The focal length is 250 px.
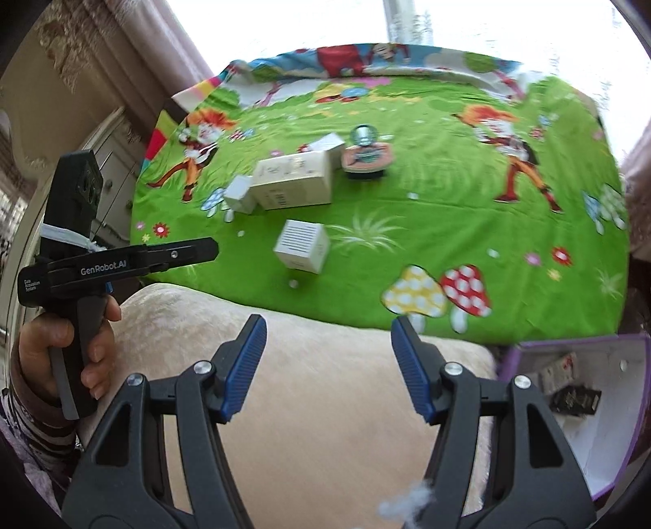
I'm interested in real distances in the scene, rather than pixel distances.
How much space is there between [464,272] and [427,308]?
5.8cm

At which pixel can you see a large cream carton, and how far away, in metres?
(294,182), 0.289 metres

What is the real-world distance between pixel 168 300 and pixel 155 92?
2.263ft

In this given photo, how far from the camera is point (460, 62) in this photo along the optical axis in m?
0.41

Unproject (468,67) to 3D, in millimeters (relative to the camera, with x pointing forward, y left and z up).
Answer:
(412, -337, 453)

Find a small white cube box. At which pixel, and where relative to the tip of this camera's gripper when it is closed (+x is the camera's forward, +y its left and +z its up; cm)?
[302, 245], offset (12.4, 2.8, 4.5)

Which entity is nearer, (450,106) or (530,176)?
(530,176)

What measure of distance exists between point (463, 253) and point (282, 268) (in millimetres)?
208

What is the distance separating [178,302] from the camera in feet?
0.78

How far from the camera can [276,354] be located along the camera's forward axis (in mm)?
181

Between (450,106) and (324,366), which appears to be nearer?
(324,366)

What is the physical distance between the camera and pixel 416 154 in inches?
12.99

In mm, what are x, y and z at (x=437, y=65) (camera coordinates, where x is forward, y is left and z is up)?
(439, -262, 456)

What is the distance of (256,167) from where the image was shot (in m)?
0.31

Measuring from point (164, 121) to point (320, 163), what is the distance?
0.41 metres

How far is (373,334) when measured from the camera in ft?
0.71

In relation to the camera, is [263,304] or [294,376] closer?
[294,376]

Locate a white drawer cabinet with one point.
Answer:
(110, 163)

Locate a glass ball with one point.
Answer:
(364, 135)

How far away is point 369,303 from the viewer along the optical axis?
0.822ft

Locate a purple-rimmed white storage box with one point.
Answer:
(602, 456)

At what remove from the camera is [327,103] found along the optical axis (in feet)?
1.49
